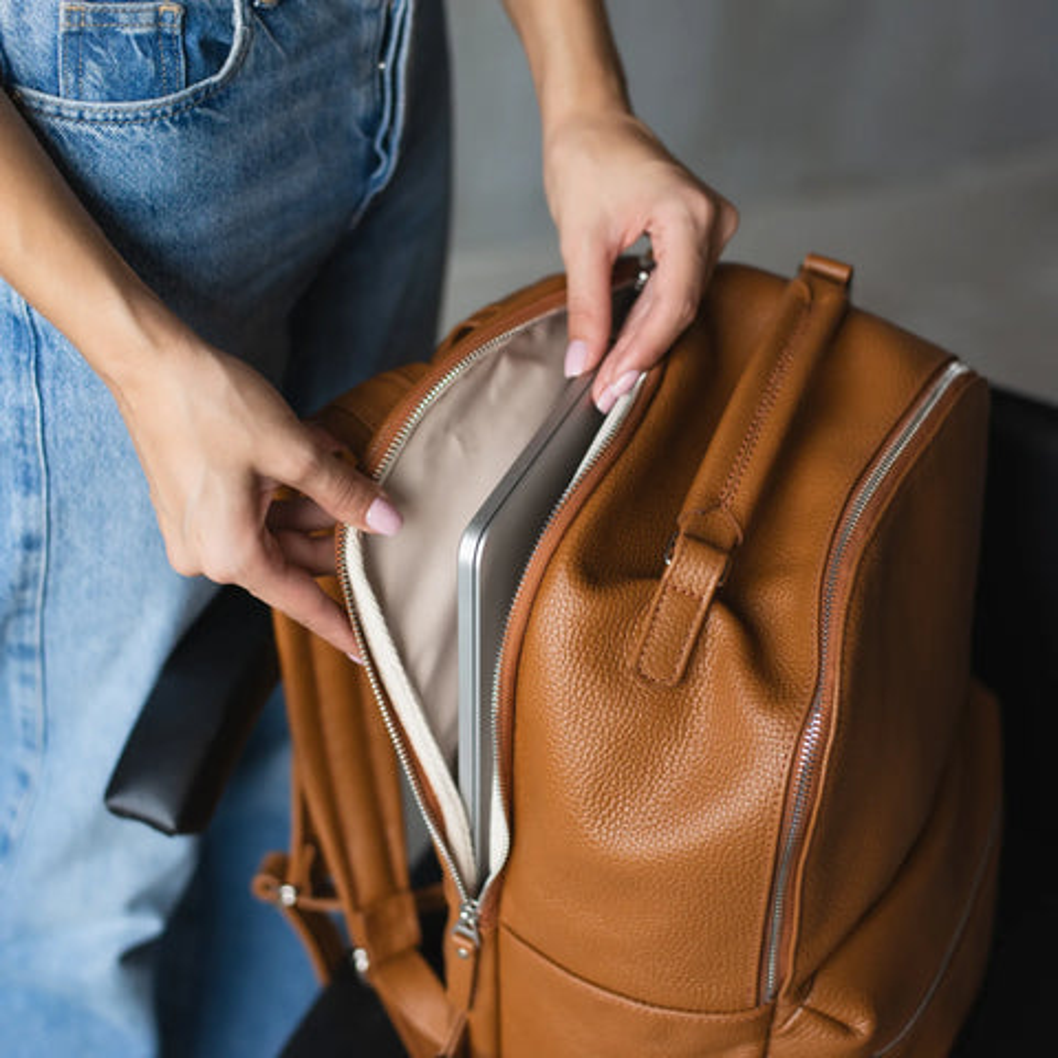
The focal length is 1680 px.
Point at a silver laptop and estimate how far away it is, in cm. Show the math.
Position in the image: (499, 580)
Opposite edges: (481, 867), (569, 382)
Apparent span = sqrt((569 - 481)^2 + (867 - 382)^2) = 493 px
Actual span: about 19.7 cm
Depth = focal length * actual span / apparent span = 1680 * 19.7 / 493 = 67.1 cm
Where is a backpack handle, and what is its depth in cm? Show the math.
Position in the image: (739, 466)
Opposite edges: (646, 677), (827, 258)
Apparent span = sqrt((827 - 646)^2 + (677 - 258)^2) = 456 px
Actual span: about 19.2 cm
Depth = focal length * actual span / apparent span = 1680 * 19.2 / 456 = 70.7 cm
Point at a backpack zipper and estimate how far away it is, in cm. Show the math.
Position in the image: (358, 631)
Opposite edges: (457, 935), (503, 333)
Apparent span = sqrt((503 - 457)^2 + (935 - 333)^2) = 604 px
Actual span: about 25.9 cm
Depth = focal length * actual span / apparent span = 1680 * 25.9 / 604 = 72.0 cm
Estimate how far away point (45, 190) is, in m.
0.635
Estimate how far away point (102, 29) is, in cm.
66.5
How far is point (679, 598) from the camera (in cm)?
66.0
